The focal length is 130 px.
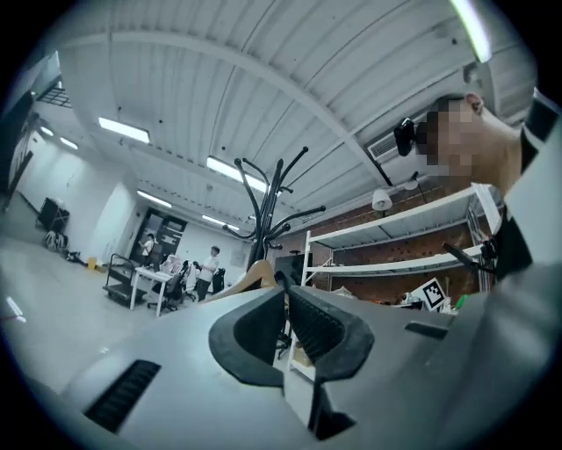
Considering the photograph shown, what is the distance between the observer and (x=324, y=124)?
129.8cm

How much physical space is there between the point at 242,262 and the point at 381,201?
5.038 metres

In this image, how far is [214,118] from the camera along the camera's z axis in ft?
4.465

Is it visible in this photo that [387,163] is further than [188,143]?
No

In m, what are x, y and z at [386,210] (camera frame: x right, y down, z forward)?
(1.521, -0.188, 1.624)

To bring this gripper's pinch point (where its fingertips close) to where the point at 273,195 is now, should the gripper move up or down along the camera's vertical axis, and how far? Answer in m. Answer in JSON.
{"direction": "up", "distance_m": 0.156}

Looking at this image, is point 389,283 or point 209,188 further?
point 209,188

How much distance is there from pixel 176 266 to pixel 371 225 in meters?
3.707

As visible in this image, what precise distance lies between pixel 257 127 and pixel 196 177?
1599 millimetres

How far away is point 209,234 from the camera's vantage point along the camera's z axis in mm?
4759

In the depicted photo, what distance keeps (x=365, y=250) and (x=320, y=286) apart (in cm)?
97.5

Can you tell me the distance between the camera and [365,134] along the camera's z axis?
1.292m

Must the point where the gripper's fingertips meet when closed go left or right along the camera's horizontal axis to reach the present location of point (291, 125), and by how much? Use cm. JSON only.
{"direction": "right", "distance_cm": 10.5}

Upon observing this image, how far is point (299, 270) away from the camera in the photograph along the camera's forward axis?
2.177m

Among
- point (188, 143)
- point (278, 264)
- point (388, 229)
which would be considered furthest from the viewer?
point (278, 264)

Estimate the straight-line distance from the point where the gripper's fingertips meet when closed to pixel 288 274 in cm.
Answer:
243.5

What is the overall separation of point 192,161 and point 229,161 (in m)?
0.826

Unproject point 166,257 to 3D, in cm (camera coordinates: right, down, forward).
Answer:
(-278.6, 83.6, 256.0)

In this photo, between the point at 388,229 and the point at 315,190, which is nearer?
the point at 388,229

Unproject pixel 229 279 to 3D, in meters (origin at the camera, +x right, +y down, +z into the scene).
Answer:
(-1.964, 2.101, 4.603)

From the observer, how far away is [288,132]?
1.481 meters

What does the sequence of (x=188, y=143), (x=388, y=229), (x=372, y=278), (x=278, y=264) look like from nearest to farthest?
(x=388, y=229), (x=372, y=278), (x=188, y=143), (x=278, y=264)

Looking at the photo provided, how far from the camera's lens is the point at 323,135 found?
4.706 feet

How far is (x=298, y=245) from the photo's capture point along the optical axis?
10.387 ft

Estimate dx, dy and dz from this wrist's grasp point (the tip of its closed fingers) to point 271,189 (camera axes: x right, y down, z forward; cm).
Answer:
(-4.6, -18.3, 38.5)

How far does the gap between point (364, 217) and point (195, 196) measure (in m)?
4.158

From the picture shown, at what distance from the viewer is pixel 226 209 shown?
12.706 ft
